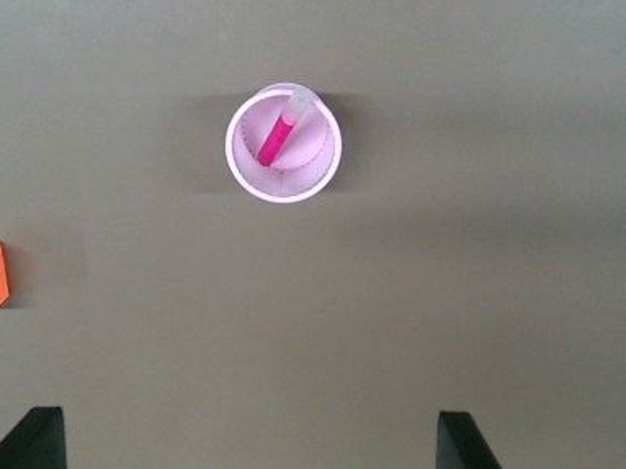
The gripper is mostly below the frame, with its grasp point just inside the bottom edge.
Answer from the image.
- Can you tell me the distance from the gripper's fingers to the pink cup @ (234, 156) in meters?
- about 0.357 m
- Would the hand remain short of the pink marker @ (281, 131) following a 0.6 m forward move along its axis? (Y/N)
- N
- Find the gripper displacement, left-right and up-down in the camera view, that aligns it with the pink marker @ (281, 131). Give it in meters.
- right 0.002 m, then up 0.096 m
